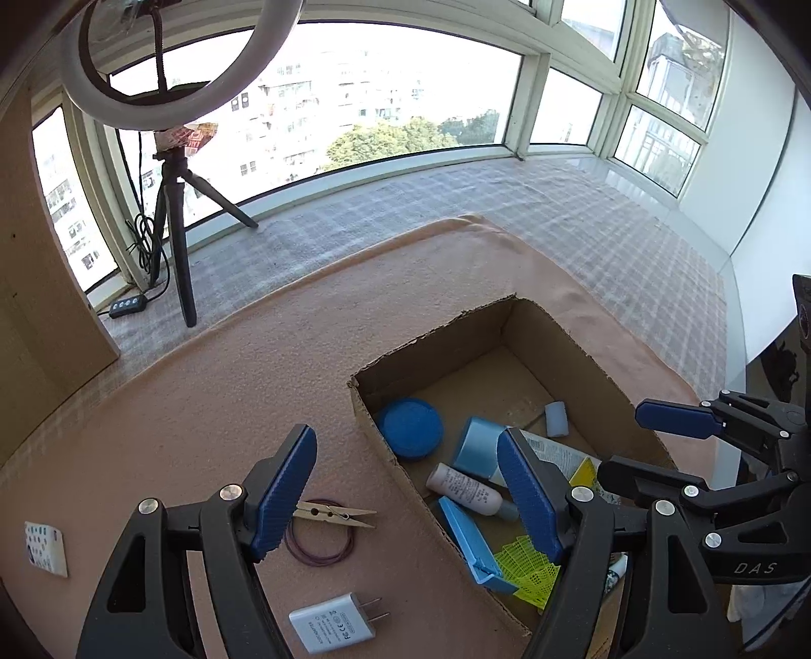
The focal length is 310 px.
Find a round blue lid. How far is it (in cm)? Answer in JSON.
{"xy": [409, 424], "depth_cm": 22.6}
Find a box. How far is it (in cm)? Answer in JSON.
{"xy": [502, 360], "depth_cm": 28.7}
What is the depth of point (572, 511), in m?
0.068
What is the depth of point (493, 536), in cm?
19.4
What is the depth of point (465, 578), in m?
0.177
